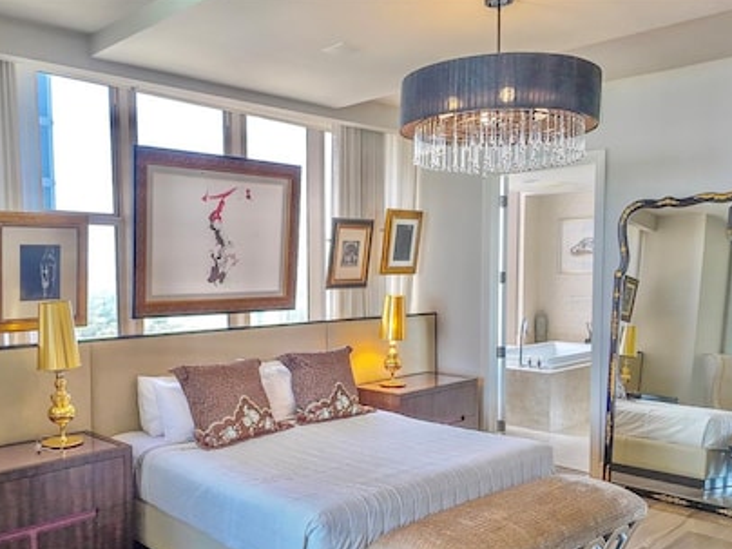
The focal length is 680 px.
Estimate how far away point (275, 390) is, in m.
4.215
